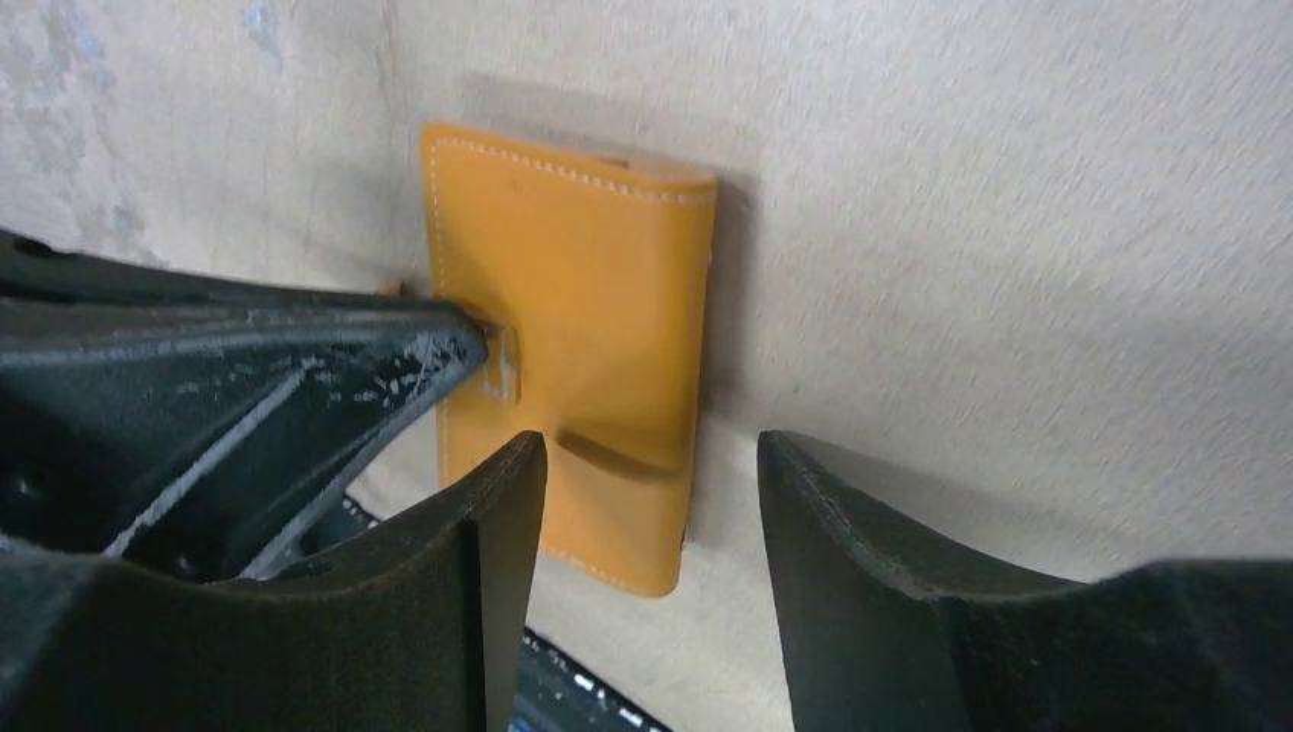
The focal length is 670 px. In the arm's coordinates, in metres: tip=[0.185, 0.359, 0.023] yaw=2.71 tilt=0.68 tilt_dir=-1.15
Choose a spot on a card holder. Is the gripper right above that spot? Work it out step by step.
Card holder: pixel (572, 351)
Going straight down, the gripper lands at: (651, 444)
Gap right in the picture: about -0.016 m
Gap up in the picture: about 0.022 m
Picture right, in the arm's axes = (cos(yaw), sin(yaw)) = (cos(2.71), sin(2.71)) = (-0.908, 0.418)
Picture up, in the arm's axes = (-sin(yaw), cos(yaw)) = (-0.418, -0.908)
Move = gap right * picture right + gap up * picture up = -0.016 * (-0.908, 0.418) + 0.022 * (-0.418, -0.908) = (0.005, -0.027) m
Target = tip + move = (0.185, 0.359) + (0.005, -0.027) = (0.190, 0.332) m
Distance to move = sqrt(0.005^2 + (-0.027)^2) = 0.027 m
Lined up (within 0.02 m)? 0.027 >= 0.02, so no
